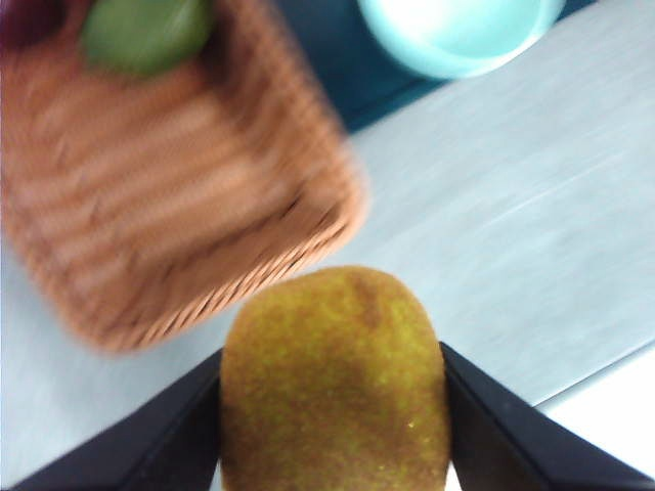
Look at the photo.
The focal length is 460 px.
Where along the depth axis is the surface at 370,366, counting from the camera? 9.2 cm
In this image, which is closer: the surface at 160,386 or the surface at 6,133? The surface at 6,133
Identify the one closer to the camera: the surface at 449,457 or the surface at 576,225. The surface at 449,457
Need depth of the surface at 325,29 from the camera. 33.4 cm
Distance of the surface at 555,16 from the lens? 34.5 cm
